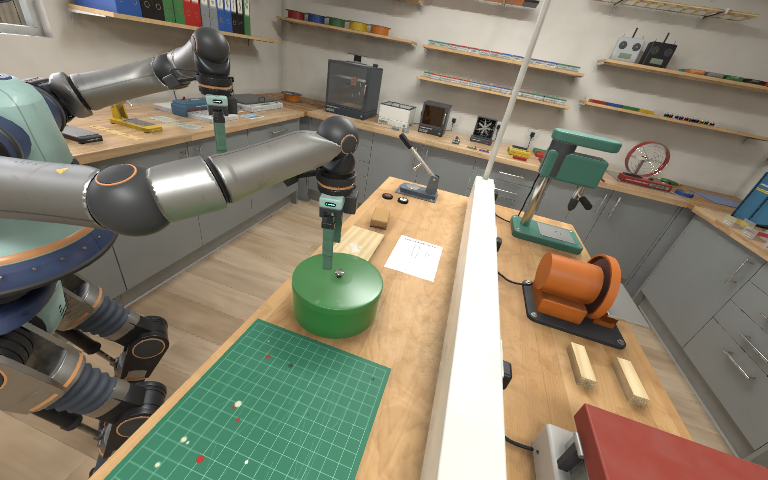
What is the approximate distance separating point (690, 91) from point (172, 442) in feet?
12.054

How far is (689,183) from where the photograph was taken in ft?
8.875

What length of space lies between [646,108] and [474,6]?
5.450 ft

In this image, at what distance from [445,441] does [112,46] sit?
8.410 feet

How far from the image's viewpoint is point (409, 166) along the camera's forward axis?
2687 millimetres

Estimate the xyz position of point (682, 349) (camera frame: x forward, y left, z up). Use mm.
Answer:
(2017, -1949, -715)

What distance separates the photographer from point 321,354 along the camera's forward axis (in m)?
0.606

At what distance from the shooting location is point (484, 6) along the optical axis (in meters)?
2.567

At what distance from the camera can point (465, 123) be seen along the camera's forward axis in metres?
3.007

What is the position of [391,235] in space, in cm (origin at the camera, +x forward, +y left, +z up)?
(106.4, -2.6, 1.5)

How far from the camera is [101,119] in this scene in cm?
159.4

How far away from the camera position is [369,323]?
2.232 feet

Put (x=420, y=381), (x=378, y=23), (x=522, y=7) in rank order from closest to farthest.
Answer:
(x=420, y=381), (x=522, y=7), (x=378, y=23)

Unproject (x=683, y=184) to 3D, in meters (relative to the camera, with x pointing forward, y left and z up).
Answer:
(2.721, -2.638, 0.489)

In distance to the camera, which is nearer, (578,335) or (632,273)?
(578,335)

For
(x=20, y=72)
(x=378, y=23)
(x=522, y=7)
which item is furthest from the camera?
(x=378, y=23)

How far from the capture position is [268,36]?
2.963 meters

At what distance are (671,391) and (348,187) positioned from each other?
2401mm

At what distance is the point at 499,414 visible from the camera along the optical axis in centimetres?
42.3

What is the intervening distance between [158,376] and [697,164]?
408.9 cm

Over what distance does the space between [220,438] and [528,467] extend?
0.479m

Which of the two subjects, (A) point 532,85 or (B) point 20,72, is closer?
(B) point 20,72

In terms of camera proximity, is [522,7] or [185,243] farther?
[522,7]
